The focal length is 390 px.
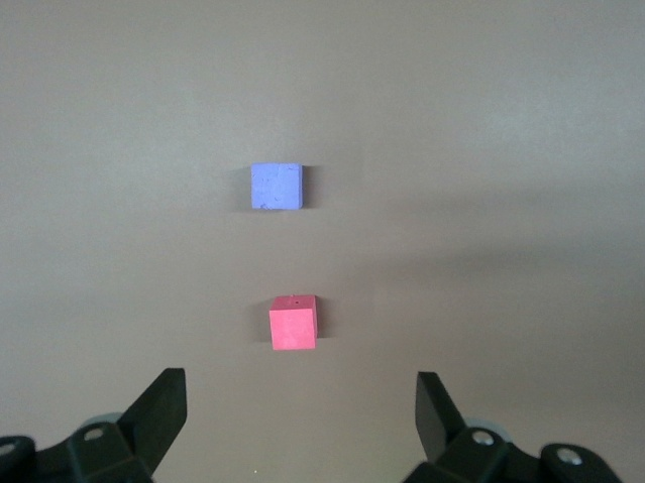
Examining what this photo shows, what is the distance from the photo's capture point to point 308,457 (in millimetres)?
638

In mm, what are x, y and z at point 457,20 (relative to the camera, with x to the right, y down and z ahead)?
(180, -295, 519)

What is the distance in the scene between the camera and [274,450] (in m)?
0.638

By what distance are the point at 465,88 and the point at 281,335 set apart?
425 mm

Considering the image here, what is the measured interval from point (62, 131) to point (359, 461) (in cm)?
68.2

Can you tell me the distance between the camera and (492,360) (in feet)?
1.961

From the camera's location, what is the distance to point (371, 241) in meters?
0.573

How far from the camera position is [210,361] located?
615 millimetres

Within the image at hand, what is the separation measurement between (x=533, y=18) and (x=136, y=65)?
540 mm

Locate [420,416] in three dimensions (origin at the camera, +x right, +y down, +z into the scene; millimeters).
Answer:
(36, 64, 140)

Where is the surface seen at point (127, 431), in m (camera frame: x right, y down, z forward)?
(-0.058, 0.056, 0.115)

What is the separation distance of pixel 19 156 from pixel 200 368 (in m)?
0.410

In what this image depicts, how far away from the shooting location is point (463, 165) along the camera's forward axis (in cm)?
55.1

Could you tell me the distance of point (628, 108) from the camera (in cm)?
53.1

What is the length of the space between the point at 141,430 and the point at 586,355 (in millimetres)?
673

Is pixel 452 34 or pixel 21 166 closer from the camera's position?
pixel 452 34

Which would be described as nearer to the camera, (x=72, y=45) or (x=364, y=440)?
(x=72, y=45)

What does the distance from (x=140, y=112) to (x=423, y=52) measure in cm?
40.0

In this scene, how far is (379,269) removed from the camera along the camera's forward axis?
0.580 m

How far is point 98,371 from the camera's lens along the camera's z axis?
0.624m

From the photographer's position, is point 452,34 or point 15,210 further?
point 15,210
